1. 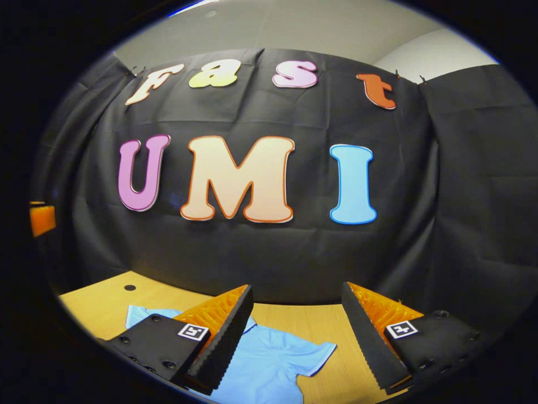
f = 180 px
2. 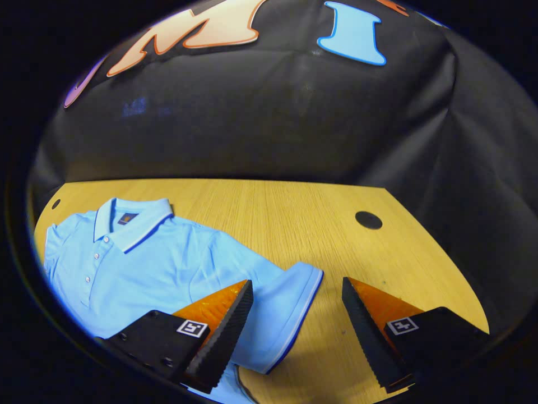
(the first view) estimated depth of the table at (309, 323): 411mm
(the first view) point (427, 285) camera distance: 509mm
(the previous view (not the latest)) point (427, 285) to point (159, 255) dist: 1185mm
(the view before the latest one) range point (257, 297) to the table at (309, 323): 206mm
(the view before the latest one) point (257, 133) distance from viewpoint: 579mm
